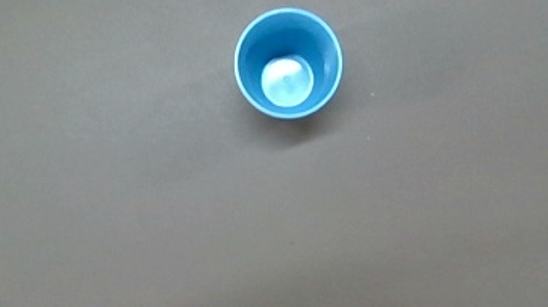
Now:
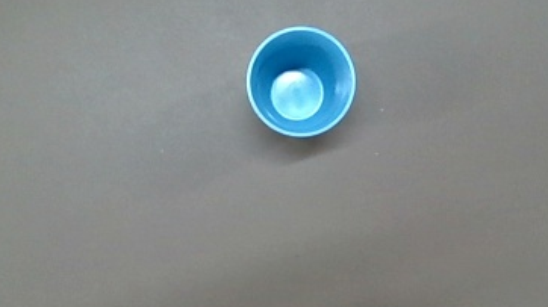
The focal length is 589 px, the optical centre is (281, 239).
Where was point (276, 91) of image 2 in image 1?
[266, 79]
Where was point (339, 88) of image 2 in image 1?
[327, 68]
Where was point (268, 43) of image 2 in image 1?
[254, 26]
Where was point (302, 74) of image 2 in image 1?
[291, 61]
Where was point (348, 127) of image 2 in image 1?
[339, 113]
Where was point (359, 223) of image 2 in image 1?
[353, 208]
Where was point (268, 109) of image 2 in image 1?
[258, 95]
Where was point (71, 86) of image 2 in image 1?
[63, 79]
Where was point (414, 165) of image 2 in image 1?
[406, 149]
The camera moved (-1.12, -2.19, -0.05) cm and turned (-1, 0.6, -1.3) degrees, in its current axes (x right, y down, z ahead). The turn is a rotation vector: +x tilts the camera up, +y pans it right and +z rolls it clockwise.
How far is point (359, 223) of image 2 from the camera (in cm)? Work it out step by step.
Same point in image 1: (353, 208)
Lens distortion: small
With the camera's turn undone = (353, 208) rotated by (1, -0.6, 1.3) degrees = (348, 199)
Disparity in y = 199 - 223 = -24 px
Pixels from centre = 199 - 239 = -40 px
Depth = (focal length × move down - pixels from centre × move ahead) / disparity = (589 × (-2.19) - (-40) × (-0.05)) / (-24) = (-1289.91 - 2) / (-24) = -1291.91 / (-24) = 53.8 cm
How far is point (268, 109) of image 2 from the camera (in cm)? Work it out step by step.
Same point in image 1: (258, 95)
Lens distortion: small
With the camera's turn undone = (258, 95) rotated by (1, -0.6, 1.3) degrees = (255, 83)
Disparity in y = 83 - 109 = -26 px
Pixels from centre = 83 - 239 = -156 px
Depth = (focal length × move down - pixels from centre × move ahead) / disparity = (589 × (-2.19) - (-156) × (-0.05)) / (-26) = (-1289.91 - 7.8) / (-26) = -1297.71 / (-26) = 49.9 cm
